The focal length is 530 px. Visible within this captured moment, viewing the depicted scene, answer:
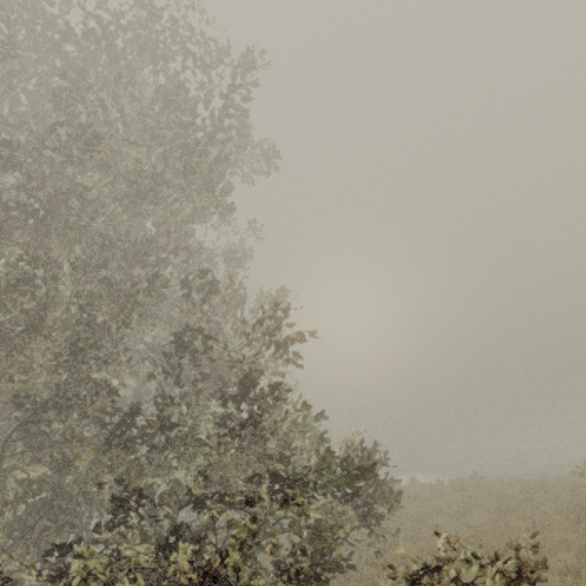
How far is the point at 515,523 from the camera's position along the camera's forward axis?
52.6 ft

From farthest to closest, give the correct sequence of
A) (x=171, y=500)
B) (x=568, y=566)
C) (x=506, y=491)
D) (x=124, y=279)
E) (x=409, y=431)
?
1. (x=409, y=431)
2. (x=506, y=491)
3. (x=568, y=566)
4. (x=124, y=279)
5. (x=171, y=500)

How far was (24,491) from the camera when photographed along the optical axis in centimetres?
918

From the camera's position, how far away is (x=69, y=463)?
9562 millimetres

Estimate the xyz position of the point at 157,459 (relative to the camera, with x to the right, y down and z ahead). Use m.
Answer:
(-2.49, 3.08, 9.21)

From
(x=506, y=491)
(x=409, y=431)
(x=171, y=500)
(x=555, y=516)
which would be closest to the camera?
(x=171, y=500)

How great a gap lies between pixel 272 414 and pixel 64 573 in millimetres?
5019

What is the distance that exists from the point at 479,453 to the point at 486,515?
1804cm

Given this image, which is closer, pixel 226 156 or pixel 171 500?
pixel 171 500

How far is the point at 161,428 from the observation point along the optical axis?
7193mm

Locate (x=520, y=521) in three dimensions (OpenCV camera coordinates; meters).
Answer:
(6.81, 7.02, 16.02)

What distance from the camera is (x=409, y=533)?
62.2ft

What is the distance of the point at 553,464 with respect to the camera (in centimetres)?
2517

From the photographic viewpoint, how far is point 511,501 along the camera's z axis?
18869 mm

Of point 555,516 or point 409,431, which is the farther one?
point 409,431

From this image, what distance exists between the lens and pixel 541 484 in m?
20.3

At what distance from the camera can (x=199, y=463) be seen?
896 centimetres

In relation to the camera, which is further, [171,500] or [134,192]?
[134,192]

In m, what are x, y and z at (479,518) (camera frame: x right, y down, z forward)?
(6.26, 7.72, 17.79)
